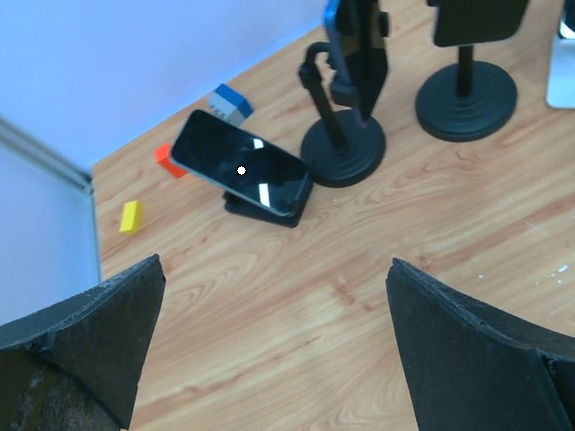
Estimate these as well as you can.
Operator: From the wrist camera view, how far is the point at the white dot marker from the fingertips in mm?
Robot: 289 mm
